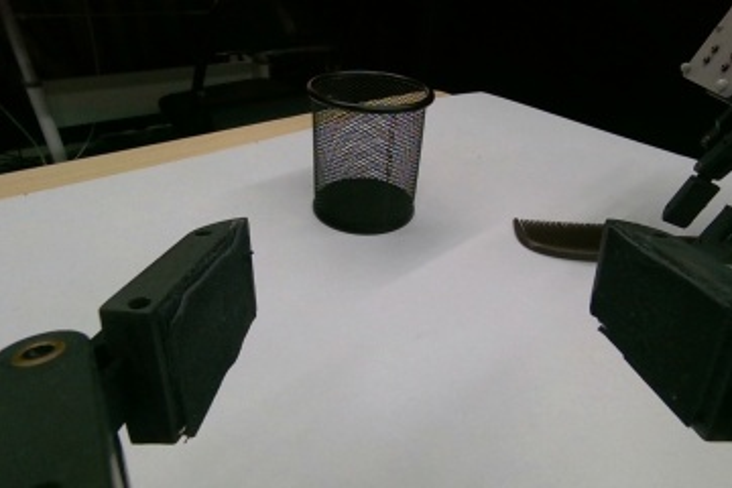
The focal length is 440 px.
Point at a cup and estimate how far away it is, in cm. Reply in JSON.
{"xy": [377, 171], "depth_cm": 30.8}
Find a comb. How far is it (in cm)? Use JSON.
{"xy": [560, 238], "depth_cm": 33.8}
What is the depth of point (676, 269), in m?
0.081
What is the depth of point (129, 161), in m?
0.443
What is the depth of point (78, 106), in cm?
140.9
